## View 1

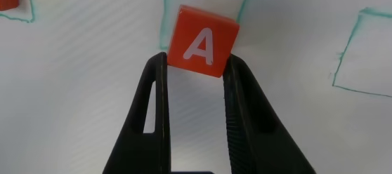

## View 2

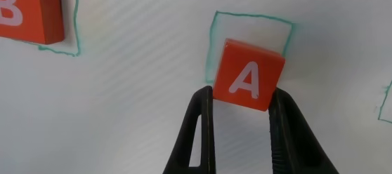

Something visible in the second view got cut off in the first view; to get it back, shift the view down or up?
Up.
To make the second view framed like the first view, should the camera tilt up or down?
Down.
